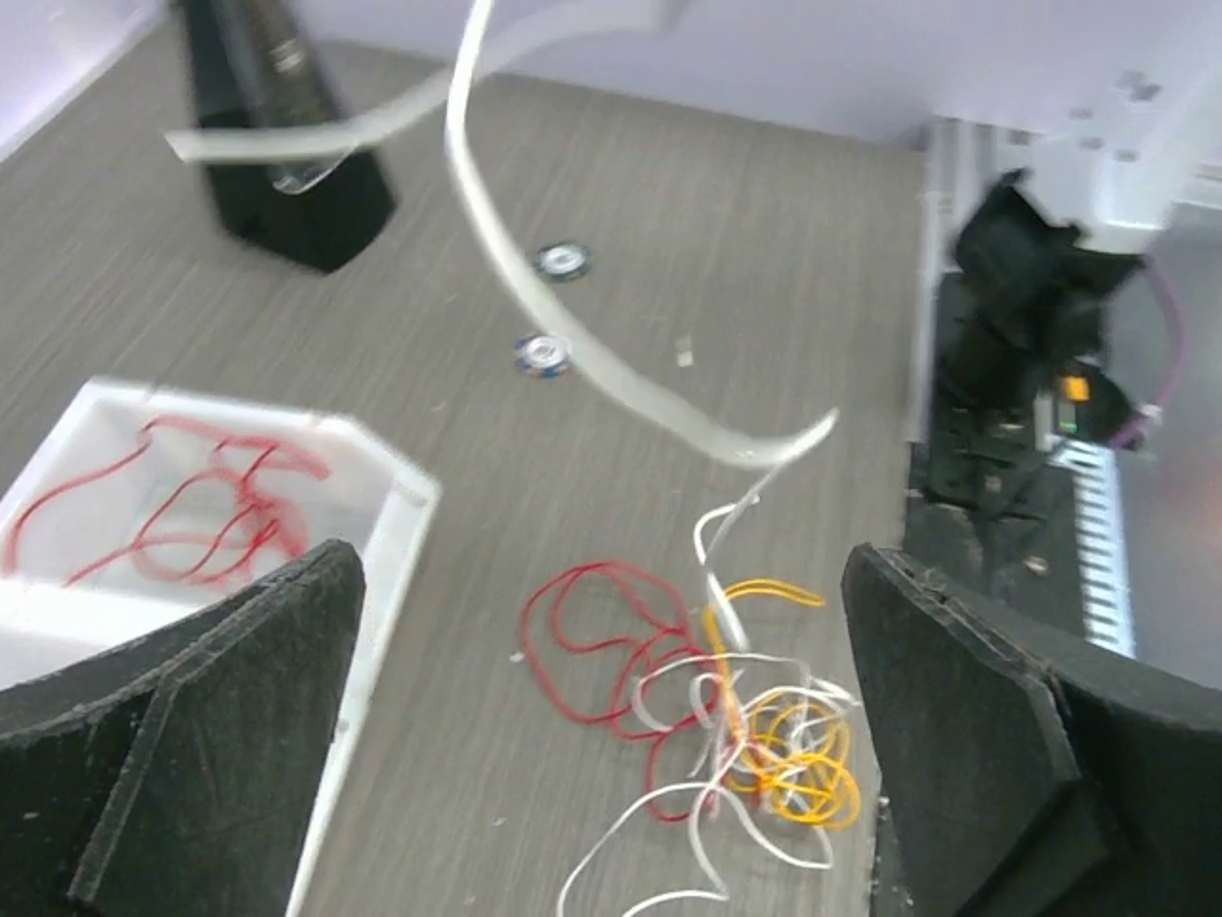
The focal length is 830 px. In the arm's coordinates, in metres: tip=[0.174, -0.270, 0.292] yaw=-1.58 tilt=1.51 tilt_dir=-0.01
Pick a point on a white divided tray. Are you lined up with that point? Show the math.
White divided tray: pixel (16, 621)
Going straight down, the gripper lands at: (607, 865)
Offset right in the picture ≈ -0.252 m
Offset up in the picture ≈ 0.078 m
Picture right, in the arm's axes = (cos(yaw), sin(yaw)) = (cos(-1.58), sin(-1.58)) = (-0.009, -1.000)
Picture up, in the arm's axes = (-sin(yaw), cos(yaw)) = (1.000, -0.009)
Move = offset right * picture right + offset up * picture up = -0.252 * (-0.009, -1.000) + 0.078 * (1.000, -0.009) = (0.080, 0.251) m
New position = tip + move = (0.174, -0.270) + (0.080, 0.251) = (0.254, -0.019) m
Length of the move = sqrt(0.080^2 + 0.251^2) = 0.263 m
Lined up (within 0.02 m)? 0.263 >= 0.02, so no
